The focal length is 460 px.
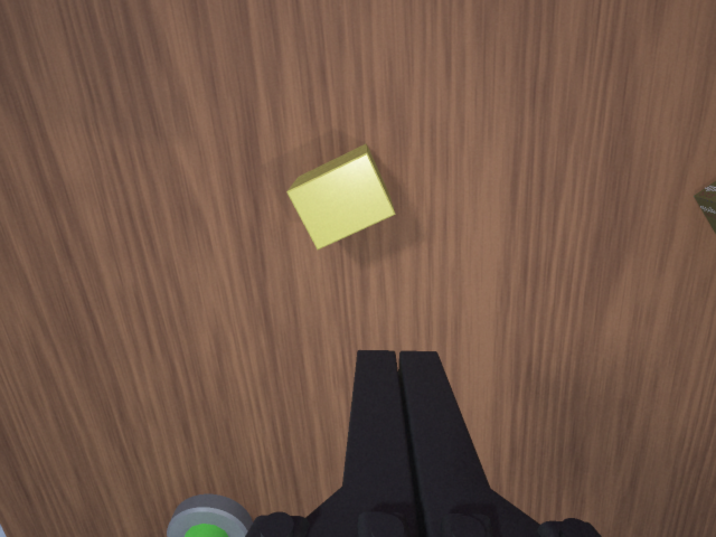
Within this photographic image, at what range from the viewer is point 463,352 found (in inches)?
17.05

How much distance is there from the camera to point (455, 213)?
1.264 ft

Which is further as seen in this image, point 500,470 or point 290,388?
point 500,470

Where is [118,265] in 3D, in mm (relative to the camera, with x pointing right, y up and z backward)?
(-212, 2, -404)

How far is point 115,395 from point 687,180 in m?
0.552

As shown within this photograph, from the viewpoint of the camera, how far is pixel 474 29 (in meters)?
0.336

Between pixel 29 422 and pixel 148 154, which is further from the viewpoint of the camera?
pixel 29 422

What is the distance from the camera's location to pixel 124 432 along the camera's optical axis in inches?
18.47

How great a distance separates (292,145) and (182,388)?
0.856 feet

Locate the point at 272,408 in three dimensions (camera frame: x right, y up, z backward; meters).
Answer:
(-0.086, -0.140, -0.457)

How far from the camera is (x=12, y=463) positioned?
485 millimetres

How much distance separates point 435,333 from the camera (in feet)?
1.398

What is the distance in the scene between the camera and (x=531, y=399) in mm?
451

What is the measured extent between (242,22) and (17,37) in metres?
0.169

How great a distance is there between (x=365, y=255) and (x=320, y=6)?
0.194m

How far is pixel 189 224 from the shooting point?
0.391m

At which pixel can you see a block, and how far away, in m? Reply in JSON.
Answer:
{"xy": [341, 197], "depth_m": 0.316}

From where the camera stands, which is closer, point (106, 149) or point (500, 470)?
point (106, 149)
